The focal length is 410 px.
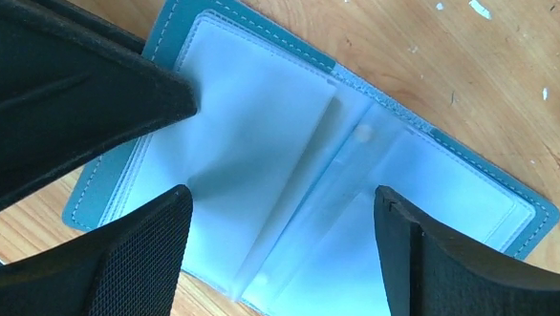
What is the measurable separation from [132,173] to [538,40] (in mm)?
152

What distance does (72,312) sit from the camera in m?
0.073

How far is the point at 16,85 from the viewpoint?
10.3 centimetres

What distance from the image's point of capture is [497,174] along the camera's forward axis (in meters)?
0.145

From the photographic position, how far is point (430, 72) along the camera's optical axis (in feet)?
0.458

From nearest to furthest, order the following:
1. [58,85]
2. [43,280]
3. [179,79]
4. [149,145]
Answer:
[43,280], [58,85], [179,79], [149,145]

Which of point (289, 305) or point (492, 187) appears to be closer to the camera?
point (492, 187)

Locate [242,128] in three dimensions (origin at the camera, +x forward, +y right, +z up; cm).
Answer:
(14.6, -1.3, 1.1)

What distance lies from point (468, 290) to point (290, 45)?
0.319ft

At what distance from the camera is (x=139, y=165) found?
15.6cm

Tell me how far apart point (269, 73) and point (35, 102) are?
68 millimetres

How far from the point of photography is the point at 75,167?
119 mm

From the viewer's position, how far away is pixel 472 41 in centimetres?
13.5

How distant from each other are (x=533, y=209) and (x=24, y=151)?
16.6 cm

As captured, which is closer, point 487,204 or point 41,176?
point 41,176

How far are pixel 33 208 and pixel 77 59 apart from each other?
3.73 inches

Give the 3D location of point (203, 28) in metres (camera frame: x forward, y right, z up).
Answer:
(0.134, -0.025, 0.042)

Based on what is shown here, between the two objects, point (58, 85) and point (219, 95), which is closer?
point (58, 85)

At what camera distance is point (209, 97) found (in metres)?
0.143

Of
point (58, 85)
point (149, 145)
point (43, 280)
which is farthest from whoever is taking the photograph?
point (149, 145)

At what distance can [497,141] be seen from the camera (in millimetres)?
145

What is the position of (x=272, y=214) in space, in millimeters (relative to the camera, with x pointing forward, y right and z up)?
(158, -2, -21)

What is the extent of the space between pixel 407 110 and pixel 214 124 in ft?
0.224
